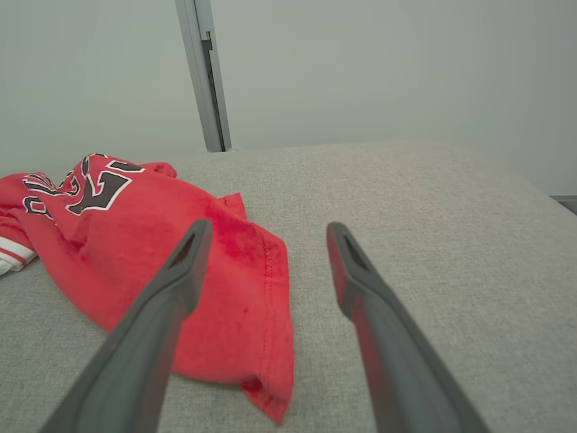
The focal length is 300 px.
Operator: What's the straight distance from point (30, 216) over to the red hem at (250, 313)? A rough figure will do. Answer in a sentence.
Robot: My estimate is 0.22 metres.
Operator: Tell me how far into the scene the red hem at (250, 313) sits, measured from the camera. A rough figure will do. Answer in a sentence.
Robot: The depth is 0.18 metres.
Operator: What's the as-the-crow-flies distance from point (435, 323) to point (91, 189)? A rough figure will do. Answer in a sentence.
Robot: I get 0.28 metres.
